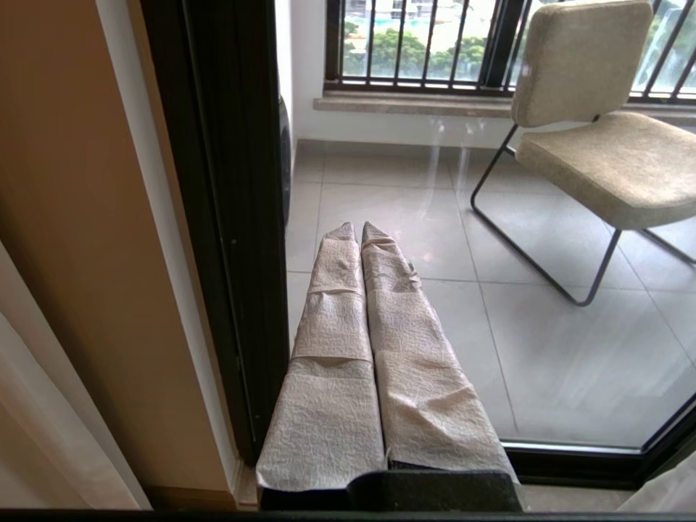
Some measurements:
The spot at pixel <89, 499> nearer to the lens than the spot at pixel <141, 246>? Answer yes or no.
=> No.
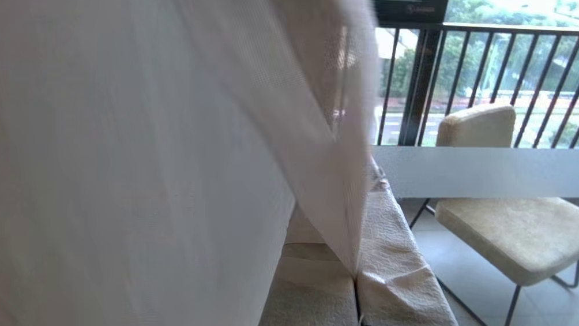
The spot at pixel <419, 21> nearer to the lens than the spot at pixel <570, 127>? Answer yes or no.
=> Yes.
